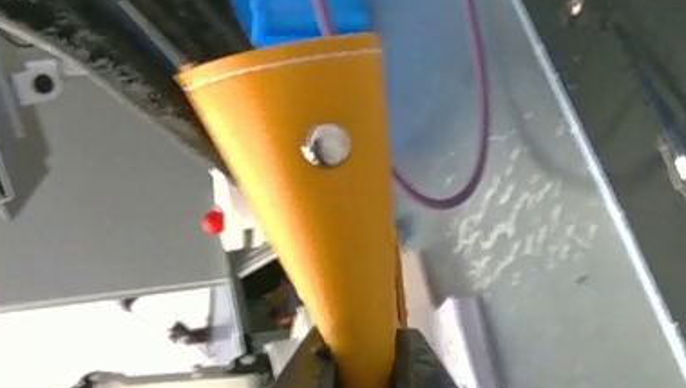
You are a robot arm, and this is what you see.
Depth estimate for point [656, 0], please.
[1] 21 cm
[2] 67 cm
[3] 37 cm
3
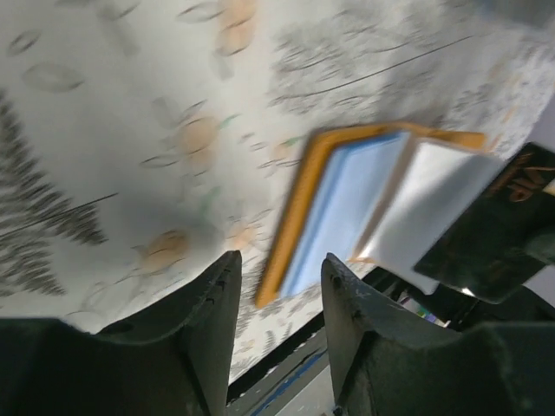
Depth estimate for point [30, 143], please.
[1] 8 cm
[2] 4 cm
1
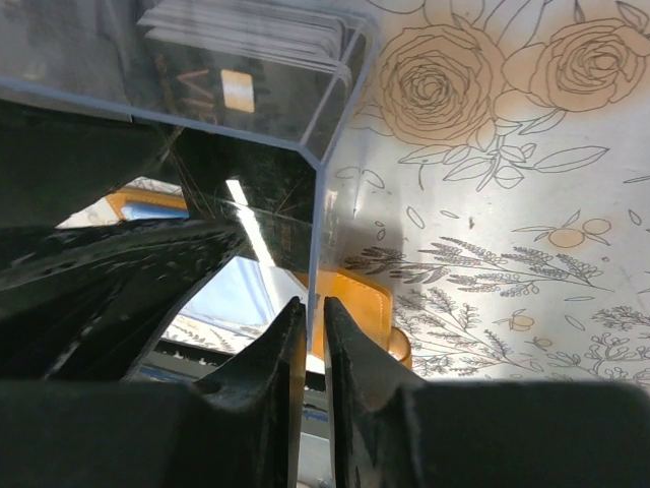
Depth estimate for point [99, 325], please.
[1] 7 cm
[2] 11 cm
2
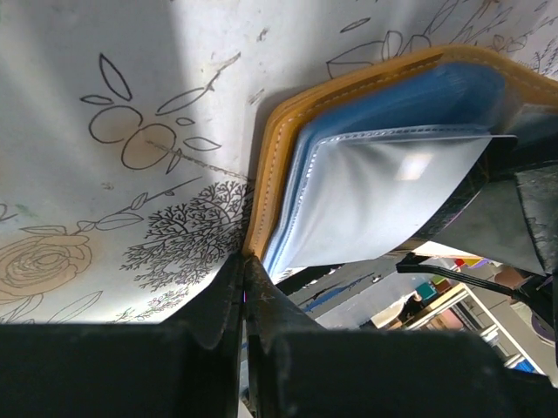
Depth estimate for point [330, 73], please.
[1] 4 cm
[2] 2 cm
[3] 9 cm
[4] 1 cm
3
